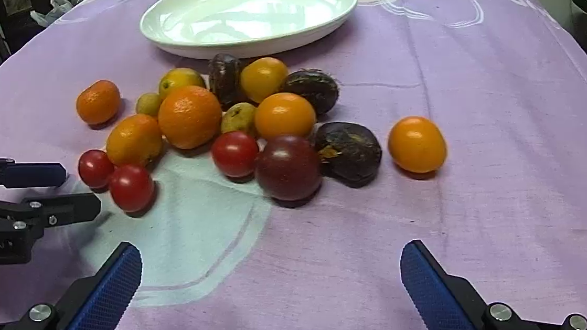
Query: Which side of the dark fruit located at (289, 163) needs a block so the orange fruit located at (190, 112) can't slide sideways into it, right or left, from the camera's view?
Result: Left.
Query: Counting pixel columns from the left edge, does the dark fruit located at (289, 163) sit in a higher-numbered column than the orange fruit located at (190, 112)?
Result: Yes.
Query: Compared with the orange fruit located at (190, 112), does the dark fruit located at (289, 163) have more room between it and the photo's top edge?
Result: Yes.
